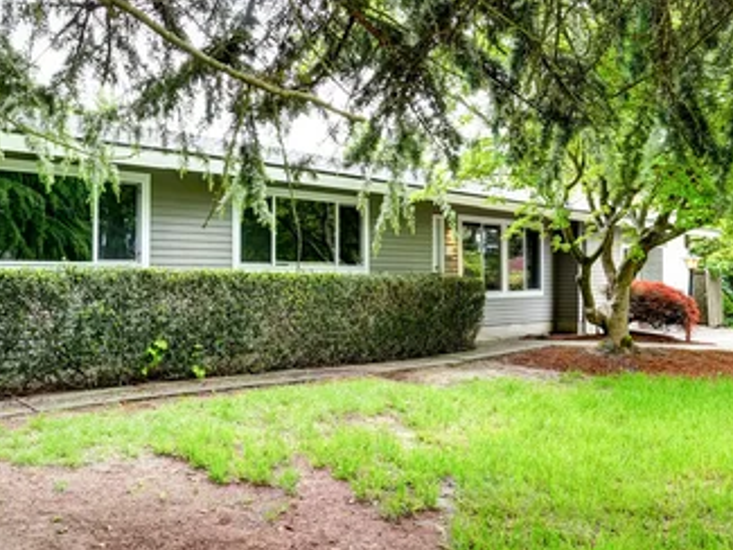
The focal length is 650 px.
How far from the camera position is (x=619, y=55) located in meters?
3.14

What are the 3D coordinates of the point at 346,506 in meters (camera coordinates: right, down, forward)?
(-0.13, 1.33, 3.73)

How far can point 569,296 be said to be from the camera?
15624 millimetres

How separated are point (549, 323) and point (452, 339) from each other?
18.6 ft

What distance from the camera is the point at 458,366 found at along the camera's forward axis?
362 inches

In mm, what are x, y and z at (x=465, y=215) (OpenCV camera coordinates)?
(1983, -1214, 13513)

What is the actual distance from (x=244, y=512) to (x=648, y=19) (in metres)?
3.11

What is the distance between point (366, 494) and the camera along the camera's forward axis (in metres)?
3.87

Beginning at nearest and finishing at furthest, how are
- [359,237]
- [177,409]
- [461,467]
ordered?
[461,467] → [177,409] → [359,237]

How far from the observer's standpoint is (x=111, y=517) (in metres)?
3.37

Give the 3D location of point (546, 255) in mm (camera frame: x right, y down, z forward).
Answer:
(4124, -437, 15479)

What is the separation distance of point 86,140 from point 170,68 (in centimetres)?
55

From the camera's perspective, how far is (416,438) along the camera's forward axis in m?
5.19

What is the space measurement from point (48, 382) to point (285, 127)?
4.64 meters

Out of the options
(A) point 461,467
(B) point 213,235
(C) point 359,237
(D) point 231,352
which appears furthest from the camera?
(C) point 359,237

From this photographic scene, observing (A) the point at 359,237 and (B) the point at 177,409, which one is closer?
(B) the point at 177,409

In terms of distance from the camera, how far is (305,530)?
132 inches

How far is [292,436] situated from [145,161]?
13.8ft

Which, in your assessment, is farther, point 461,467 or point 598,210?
point 598,210

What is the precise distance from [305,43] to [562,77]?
1208mm

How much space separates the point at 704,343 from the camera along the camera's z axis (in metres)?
13.9

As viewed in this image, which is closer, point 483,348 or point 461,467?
point 461,467

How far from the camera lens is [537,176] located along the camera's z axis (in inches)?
132
